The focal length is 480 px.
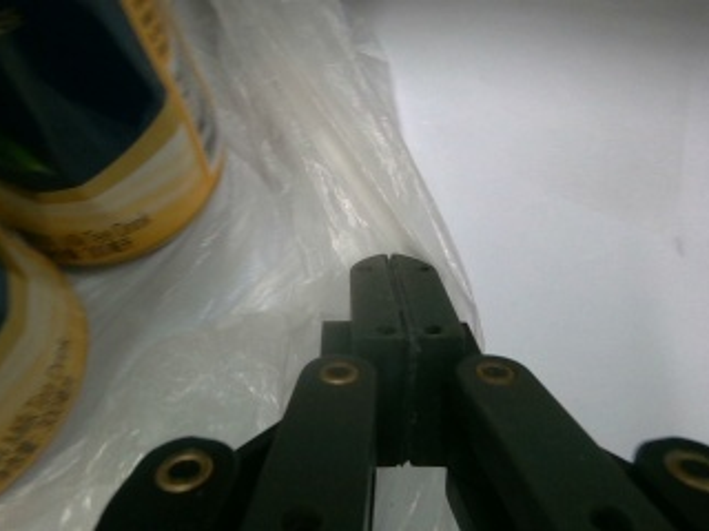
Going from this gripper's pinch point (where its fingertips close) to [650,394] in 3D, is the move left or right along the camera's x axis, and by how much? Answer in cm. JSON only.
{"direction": "right", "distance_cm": 6.2}

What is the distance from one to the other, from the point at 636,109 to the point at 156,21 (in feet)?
0.483

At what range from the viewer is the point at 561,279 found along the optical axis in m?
0.127

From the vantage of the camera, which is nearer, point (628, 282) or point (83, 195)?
point (83, 195)

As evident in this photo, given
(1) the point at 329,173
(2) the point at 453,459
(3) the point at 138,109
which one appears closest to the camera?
(2) the point at 453,459

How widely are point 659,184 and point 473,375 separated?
0.112 meters

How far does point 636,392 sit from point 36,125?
0.137 metres

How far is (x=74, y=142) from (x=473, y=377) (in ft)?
0.266

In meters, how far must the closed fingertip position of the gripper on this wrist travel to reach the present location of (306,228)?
0.024

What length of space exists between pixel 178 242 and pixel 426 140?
0.081 metres

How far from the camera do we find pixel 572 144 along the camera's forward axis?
0.493ft

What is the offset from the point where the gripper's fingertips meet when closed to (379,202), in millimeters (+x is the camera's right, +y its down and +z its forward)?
(-1, -23, 5)

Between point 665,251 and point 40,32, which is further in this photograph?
point 665,251

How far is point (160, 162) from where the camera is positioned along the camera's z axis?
104 mm

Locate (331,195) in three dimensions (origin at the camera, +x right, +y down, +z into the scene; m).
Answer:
(-0.006, -0.017, 0.119)

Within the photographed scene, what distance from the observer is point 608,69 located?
0.168 meters

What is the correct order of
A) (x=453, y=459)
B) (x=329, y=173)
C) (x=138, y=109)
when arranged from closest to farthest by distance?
(x=453, y=459)
(x=138, y=109)
(x=329, y=173)

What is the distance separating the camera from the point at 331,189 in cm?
12.0

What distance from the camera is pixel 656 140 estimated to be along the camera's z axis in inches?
6.00

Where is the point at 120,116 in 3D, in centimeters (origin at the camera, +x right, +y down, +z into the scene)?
(-4.5, -2.9, 9.1)

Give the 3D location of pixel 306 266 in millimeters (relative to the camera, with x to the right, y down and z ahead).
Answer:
(-11, 0, 106)

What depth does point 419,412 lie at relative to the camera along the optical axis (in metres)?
0.075

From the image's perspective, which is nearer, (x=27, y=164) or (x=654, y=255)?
(x=27, y=164)

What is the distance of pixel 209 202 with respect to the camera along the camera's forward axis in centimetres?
11.3

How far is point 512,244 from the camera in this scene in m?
0.132

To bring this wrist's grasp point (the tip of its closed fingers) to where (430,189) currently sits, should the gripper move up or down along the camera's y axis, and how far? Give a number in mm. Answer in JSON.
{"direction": "up", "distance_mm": 29}

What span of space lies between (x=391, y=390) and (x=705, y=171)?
0.434 feet
